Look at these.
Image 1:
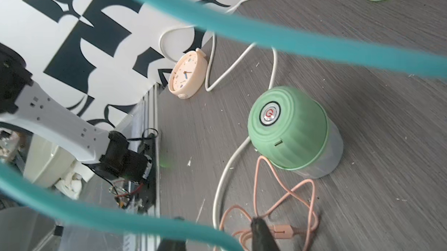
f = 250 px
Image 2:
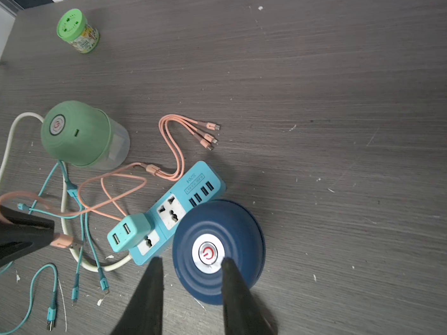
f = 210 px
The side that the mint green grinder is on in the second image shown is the left.
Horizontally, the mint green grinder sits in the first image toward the right.
